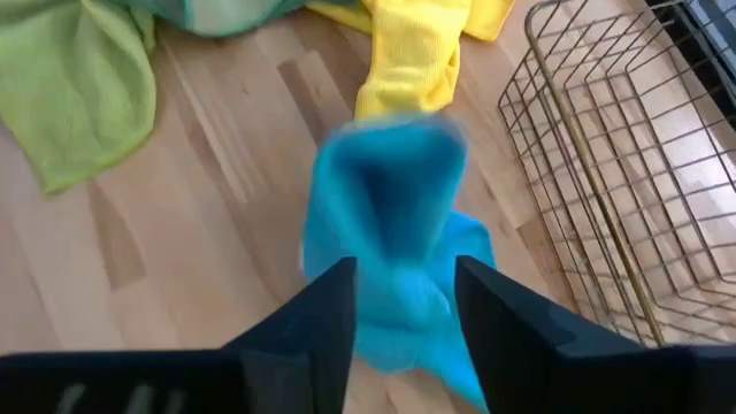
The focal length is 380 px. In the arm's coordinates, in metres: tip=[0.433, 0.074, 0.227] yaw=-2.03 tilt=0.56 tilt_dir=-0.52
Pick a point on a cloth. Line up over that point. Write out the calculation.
Cloth: at (77, 86)
Going straight down, the gripper lands at: (377, 280)
Error right in the image ≈ -0.271 m
Error up in the image ≈ 0.167 m
Image right, in the arm's axes = (cos(yaw), sin(yaw)) = (cos(-2.03), sin(-2.03)) = (-0.443, -0.896)
Image up, in the arm's axes = (-sin(yaw), cos(yaw)) = (0.896, -0.443)
Move = error right · image right + error up · image up = -0.271 · (-0.443, -0.896) + 0.167 · (0.896, -0.443) = (0.270, 0.169) m
Goal = tip + move = (0.433, 0.074) + (0.270, 0.169) = (0.703, 0.243) m
Length of the move = √(0.270² + 0.169²) = 0.319 m
Lined up before moving (within 0.02 m)? 0.319 ≥ 0.02, so no
